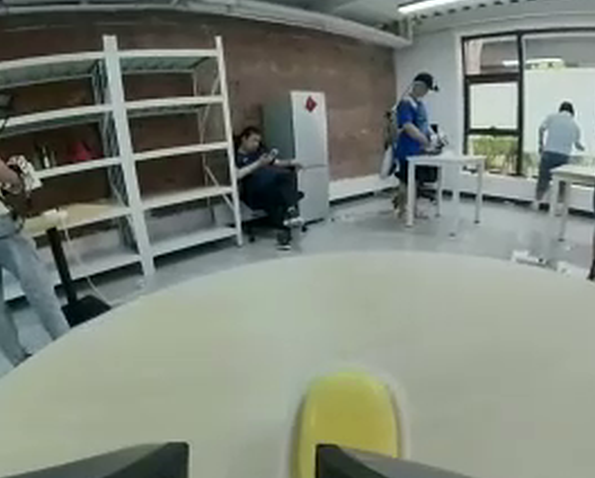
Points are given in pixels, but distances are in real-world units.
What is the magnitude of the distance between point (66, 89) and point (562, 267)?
469.0cm

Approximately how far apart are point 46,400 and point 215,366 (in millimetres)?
202

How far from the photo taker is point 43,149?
7.428 ft

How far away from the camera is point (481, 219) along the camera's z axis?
4.05 metres

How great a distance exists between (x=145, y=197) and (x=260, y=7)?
2.49 meters

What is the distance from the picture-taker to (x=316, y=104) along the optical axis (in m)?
3.93

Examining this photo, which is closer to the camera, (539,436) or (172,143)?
(539,436)

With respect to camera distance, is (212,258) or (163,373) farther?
(212,258)

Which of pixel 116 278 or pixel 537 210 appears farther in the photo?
pixel 537 210

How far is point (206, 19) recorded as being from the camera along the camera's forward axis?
11.532ft

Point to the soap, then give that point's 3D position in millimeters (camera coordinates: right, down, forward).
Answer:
[348,418], at (36, 116, 205)

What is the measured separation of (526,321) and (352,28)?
519.4 cm

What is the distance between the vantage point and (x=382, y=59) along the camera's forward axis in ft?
18.60

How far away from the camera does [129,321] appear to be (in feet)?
1.52

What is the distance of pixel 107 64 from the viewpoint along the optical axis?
92.95 inches

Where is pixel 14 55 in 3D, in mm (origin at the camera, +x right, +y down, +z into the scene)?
(-2474, -1765, 2305)

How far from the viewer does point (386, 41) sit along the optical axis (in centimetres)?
534.8

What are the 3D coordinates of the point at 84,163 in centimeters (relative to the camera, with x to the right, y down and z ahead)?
(-165.9, -63.8, 237.0)
